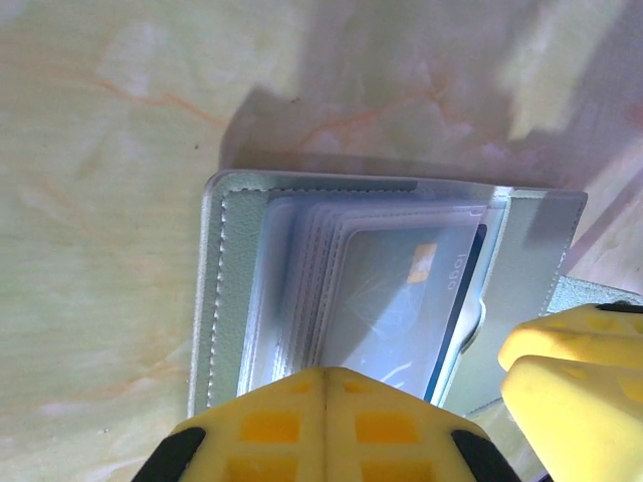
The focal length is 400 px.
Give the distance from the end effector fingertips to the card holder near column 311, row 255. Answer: Approx. 1.2 inches
